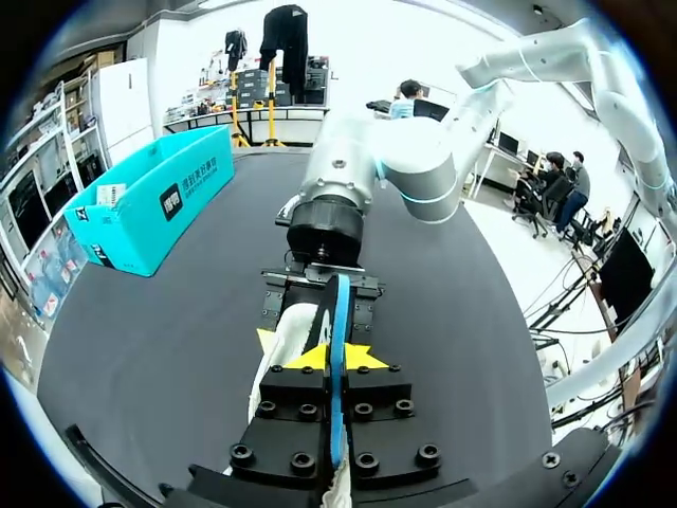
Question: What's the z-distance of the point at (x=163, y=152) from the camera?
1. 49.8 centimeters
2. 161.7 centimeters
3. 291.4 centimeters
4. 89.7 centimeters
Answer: 1. 49.8 centimeters

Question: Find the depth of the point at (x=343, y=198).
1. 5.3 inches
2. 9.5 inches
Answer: 2. 9.5 inches

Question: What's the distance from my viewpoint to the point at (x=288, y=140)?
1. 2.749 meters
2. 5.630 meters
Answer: 1. 2.749 meters

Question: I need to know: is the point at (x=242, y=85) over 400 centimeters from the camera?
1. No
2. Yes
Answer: 1. No

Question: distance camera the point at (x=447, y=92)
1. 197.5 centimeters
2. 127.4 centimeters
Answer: 1. 197.5 centimeters

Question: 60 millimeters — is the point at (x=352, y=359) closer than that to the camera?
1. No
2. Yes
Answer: 1. No

